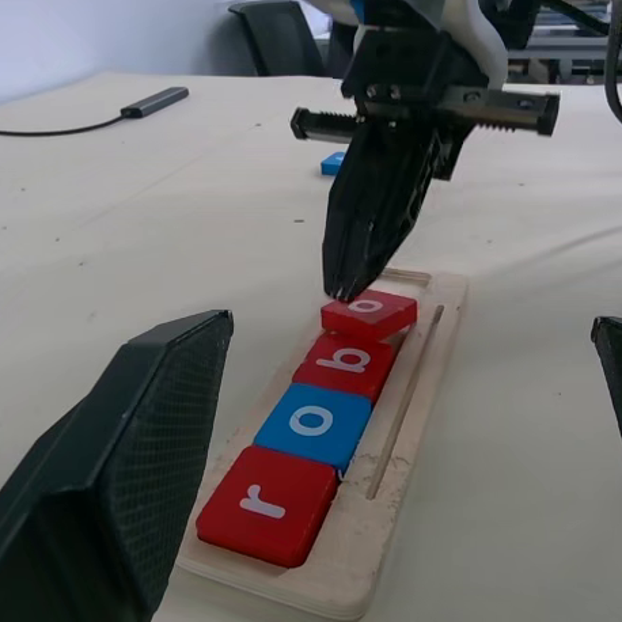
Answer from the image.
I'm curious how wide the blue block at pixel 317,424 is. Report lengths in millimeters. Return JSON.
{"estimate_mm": 34}

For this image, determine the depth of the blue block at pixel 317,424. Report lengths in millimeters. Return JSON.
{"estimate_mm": 187}

